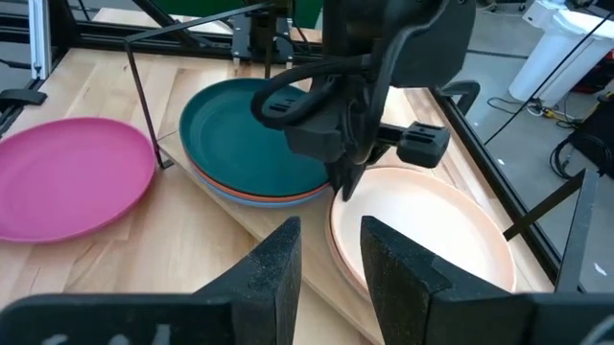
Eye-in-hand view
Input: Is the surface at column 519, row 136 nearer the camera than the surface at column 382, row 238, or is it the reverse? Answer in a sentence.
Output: The nearer to the camera, of the surface at column 519, row 136 and the surface at column 382, row 238, is the surface at column 382, row 238.
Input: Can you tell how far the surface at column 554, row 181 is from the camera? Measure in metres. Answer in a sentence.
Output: The distance between the camera and the surface at column 554, row 181 comes out to 1.87 m.
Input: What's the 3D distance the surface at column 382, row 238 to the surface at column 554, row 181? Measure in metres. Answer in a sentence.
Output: distance from the surface at column 382, row 238 to the surface at column 554, row 181 is roughly 2.33 m
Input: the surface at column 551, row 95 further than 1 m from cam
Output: Yes.
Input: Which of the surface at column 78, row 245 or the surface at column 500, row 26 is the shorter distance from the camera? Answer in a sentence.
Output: Comparing how far the surface at column 78, row 245 and the surface at column 500, row 26 are from the camera, the nearer is the surface at column 78, row 245.
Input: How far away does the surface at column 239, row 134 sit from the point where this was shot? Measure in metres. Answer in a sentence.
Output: Along the camera's viewing axis, the surface at column 239, row 134 is 0.37 m out.
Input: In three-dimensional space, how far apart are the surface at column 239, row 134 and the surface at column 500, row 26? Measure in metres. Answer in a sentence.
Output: The surface at column 500, row 26 lies at a distance from the surface at column 239, row 134 of about 4.30 m.
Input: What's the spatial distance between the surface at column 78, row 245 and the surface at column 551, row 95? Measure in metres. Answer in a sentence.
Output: The vector from the surface at column 78, row 245 to the surface at column 551, row 95 has a length of 3.07 m.
